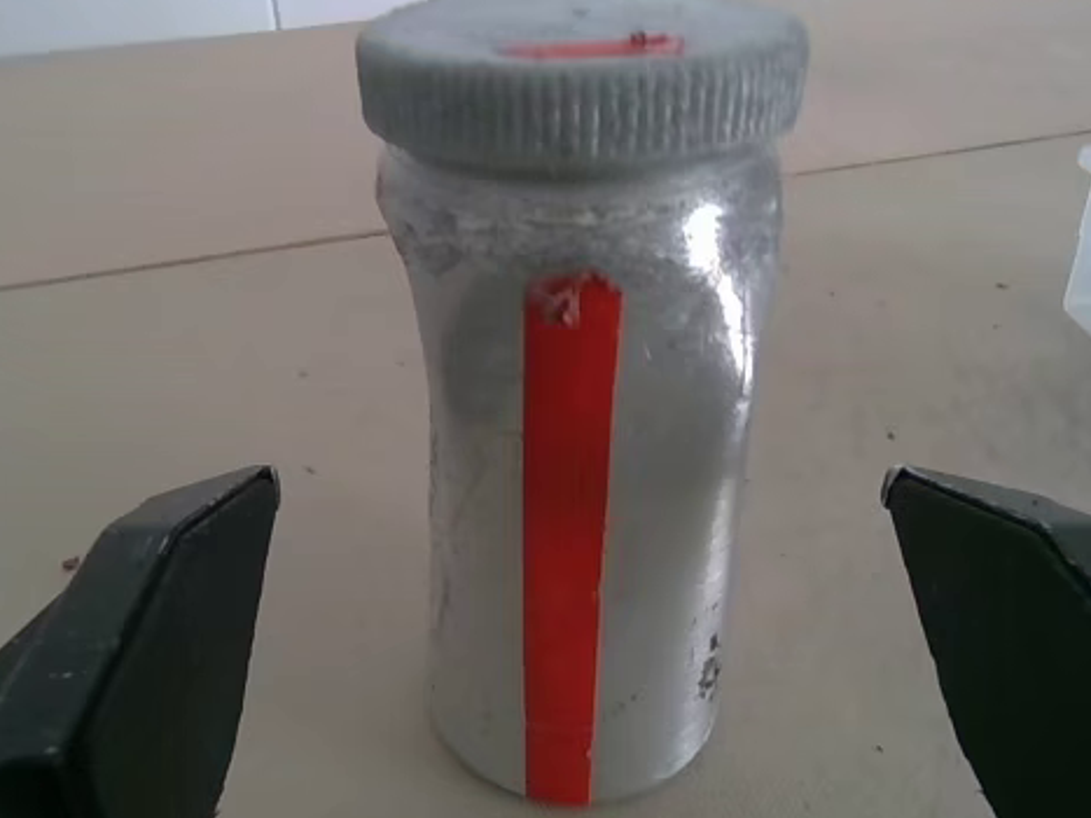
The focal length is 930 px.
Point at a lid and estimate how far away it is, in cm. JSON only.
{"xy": [578, 78], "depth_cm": 8.1}
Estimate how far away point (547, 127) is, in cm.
8.4
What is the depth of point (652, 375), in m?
0.098
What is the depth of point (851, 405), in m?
0.223
